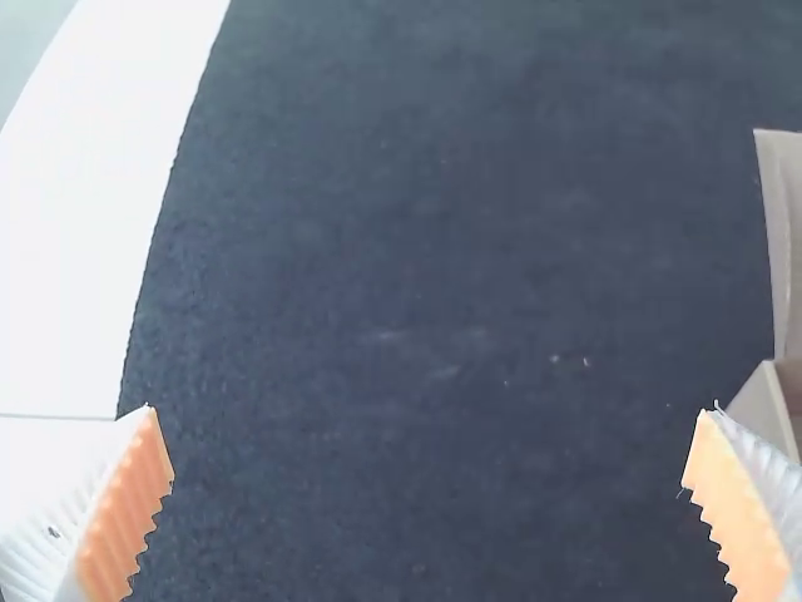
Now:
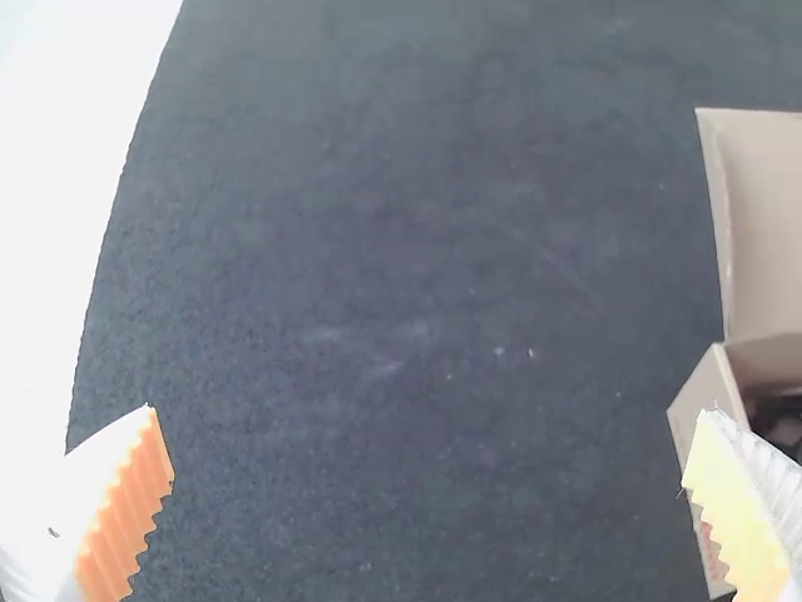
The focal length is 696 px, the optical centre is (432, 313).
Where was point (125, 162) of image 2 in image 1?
[176, 155]
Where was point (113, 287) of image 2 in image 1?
[164, 281]
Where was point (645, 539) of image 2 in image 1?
[689, 546]
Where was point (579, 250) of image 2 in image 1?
[632, 261]
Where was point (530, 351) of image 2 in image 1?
[585, 360]
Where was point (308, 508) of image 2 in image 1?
[363, 509]
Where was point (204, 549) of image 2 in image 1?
[256, 548]
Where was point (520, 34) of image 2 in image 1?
[573, 42]
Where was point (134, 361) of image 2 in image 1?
[186, 357]
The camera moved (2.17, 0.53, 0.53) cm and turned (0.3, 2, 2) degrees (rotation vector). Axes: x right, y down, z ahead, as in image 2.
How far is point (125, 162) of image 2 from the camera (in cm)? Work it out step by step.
Match in image 1: (176, 155)
Lens distortion: too large to triangulate
Depth ≈ 53.3 cm
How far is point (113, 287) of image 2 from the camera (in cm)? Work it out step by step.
Match in image 1: (164, 281)
Lens distortion: too large to triangulate
Depth ≈ 46.0 cm
